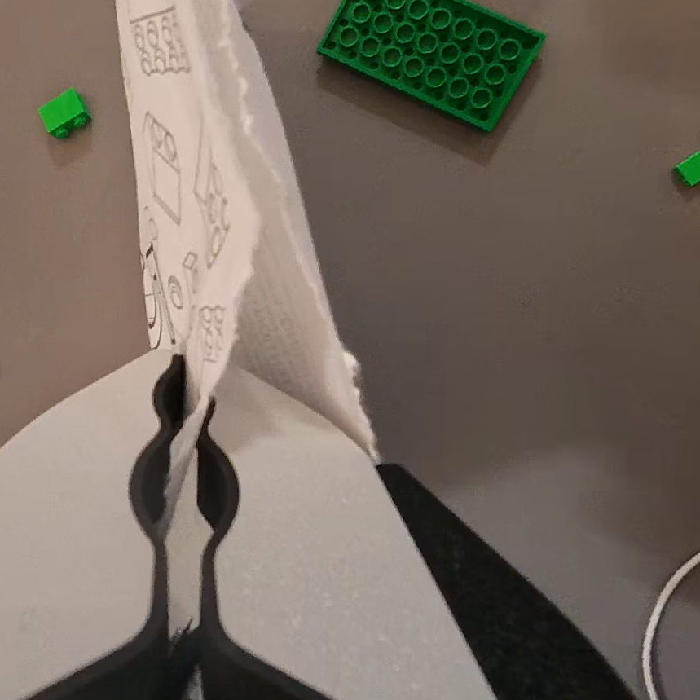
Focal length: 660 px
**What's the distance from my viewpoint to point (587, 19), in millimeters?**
247 millimeters

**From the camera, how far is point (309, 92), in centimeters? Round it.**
24 centimeters

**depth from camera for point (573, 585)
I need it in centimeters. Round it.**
25 centimeters

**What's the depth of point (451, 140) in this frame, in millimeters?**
247 millimeters

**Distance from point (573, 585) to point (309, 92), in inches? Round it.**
8 inches

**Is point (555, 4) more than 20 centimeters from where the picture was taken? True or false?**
true

